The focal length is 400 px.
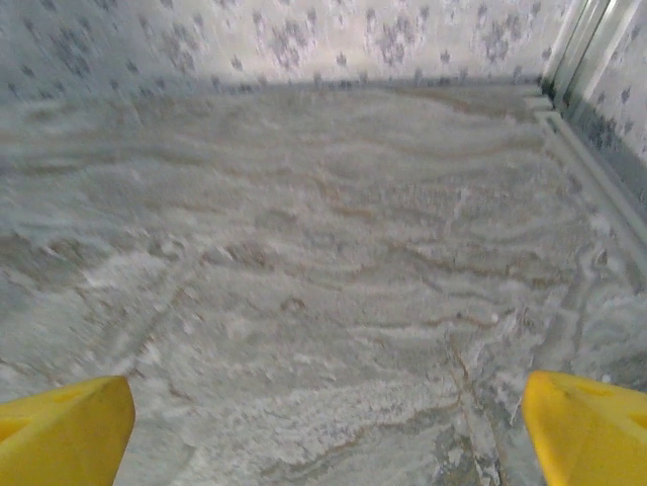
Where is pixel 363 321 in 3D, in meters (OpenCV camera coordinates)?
(0.023, 0.047, 0.241)

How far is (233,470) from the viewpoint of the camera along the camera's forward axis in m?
0.189

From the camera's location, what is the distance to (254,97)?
0.415 meters

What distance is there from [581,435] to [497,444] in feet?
0.460

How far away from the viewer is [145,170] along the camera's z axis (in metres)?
0.340

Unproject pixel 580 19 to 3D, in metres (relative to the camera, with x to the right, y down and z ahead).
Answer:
(0.262, -0.229, 0.401)

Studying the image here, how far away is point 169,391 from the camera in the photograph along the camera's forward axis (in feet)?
0.706

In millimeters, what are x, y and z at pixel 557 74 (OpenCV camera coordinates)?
(264, -192, 443)

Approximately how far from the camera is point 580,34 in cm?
40.6

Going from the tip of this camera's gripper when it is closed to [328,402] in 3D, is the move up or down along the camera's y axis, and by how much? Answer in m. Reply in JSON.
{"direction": "down", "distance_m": 0.049}

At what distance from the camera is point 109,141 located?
36.9cm

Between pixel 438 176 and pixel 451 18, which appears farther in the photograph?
pixel 451 18

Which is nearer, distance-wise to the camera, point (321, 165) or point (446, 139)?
point (321, 165)

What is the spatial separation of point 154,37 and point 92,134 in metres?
0.122

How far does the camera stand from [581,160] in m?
0.342

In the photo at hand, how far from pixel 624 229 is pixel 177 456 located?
12.97 inches

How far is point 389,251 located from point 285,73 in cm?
27.3

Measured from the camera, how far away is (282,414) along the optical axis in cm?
20.6

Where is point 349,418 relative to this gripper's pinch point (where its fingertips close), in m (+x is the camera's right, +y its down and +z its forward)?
(0.012, 0.055, 0.111)

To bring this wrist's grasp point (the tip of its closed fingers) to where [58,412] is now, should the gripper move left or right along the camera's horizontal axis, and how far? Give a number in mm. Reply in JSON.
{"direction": "left", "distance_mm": 51}

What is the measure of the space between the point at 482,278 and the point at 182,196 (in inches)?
9.22

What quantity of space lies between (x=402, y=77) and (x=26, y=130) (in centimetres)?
39.7

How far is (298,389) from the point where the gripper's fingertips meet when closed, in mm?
130

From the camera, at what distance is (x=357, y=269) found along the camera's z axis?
0.875ft

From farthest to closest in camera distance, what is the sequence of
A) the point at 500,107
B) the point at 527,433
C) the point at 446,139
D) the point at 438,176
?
the point at 500,107, the point at 446,139, the point at 438,176, the point at 527,433

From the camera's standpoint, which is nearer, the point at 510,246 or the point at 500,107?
the point at 510,246

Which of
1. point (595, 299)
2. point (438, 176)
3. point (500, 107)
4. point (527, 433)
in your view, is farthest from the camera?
point (500, 107)
